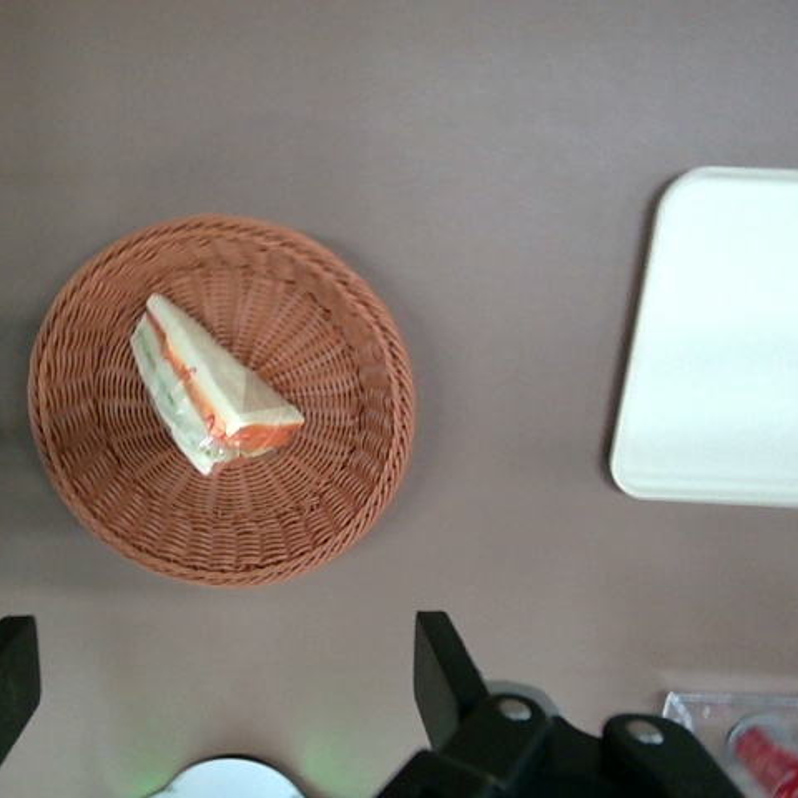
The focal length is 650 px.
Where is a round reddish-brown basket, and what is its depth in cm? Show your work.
Position in the image: (331, 482)
Opposite edges: (29, 401), (414, 401)
Size in the image = 414 - 29 = 385 px
Actual size ~ 29.1 cm
Distance from the camera = focal length * actual size / size in the image = 650 * 29.1 / 385 = 49.1 cm
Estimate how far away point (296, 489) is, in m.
0.55
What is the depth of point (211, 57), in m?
0.46
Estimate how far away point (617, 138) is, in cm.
47.1
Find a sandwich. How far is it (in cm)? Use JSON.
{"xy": [210, 391], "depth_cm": 43.1}
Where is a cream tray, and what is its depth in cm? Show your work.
Position in the image: (747, 333)
Opposite edges: (722, 502), (734, 168)
Size in the image = sqrt((734 - 722)**2 + (502 - 168)**2) = 334 px
Actual size ~ 27.2 cm
Distance from the camera = focal length * actual size / size in the image = 650 * 27.2 / 334 = 52.9 cm
